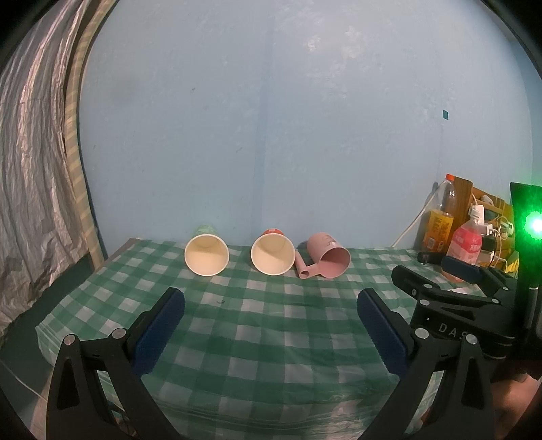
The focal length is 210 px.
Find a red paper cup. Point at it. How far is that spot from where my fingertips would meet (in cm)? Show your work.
Where the fingertips would meet: pixel (269, 282), depth ≈ 13.1 cm
Red paper cup: pixel (273, 254), depth ≈ 43.9 cm
Forward = object depth - fingertip depth = 43.9 - 13.1 = 30.8 cm
Right of the fingertips ≈ 0.6 cm
Down from the fingertips ≈ 2.1 cm
Distance = √(forward² + right² + down²) = √(30.8² + 0.6² + 2.1²) = 30.9 cm
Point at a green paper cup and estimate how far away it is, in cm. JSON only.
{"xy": [207, 255], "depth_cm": 42.2}
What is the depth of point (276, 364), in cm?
22.3
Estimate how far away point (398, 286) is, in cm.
15.0
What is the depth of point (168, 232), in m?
0.508
